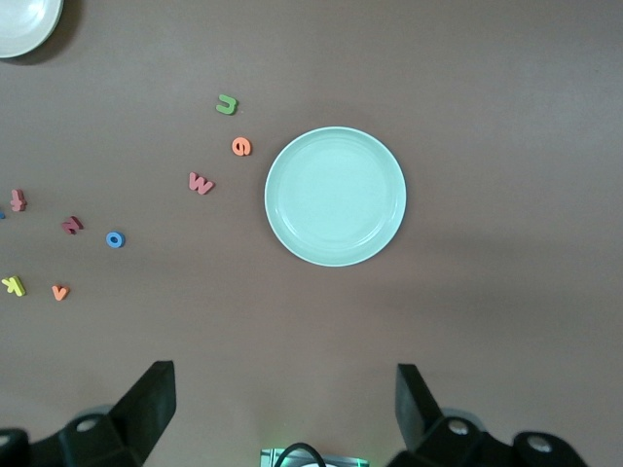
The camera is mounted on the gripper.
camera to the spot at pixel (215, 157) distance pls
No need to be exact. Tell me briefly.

Roughly 22 in.

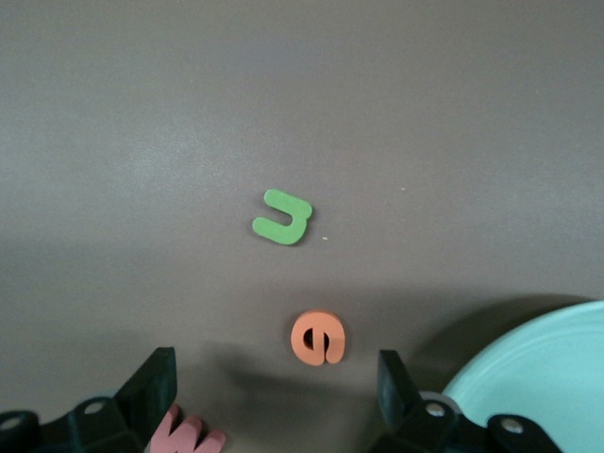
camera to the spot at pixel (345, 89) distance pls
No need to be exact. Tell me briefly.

Roughly 7 in.

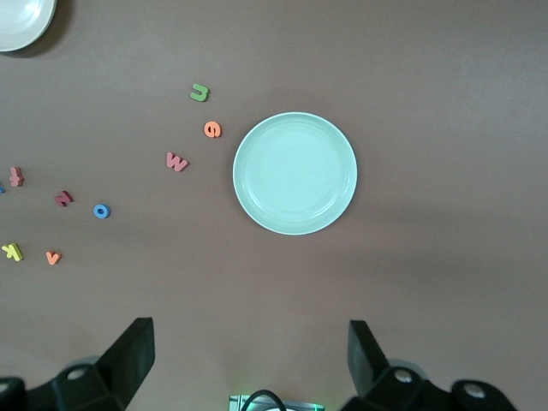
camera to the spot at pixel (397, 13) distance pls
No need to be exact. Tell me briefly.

Roughly 19 in.

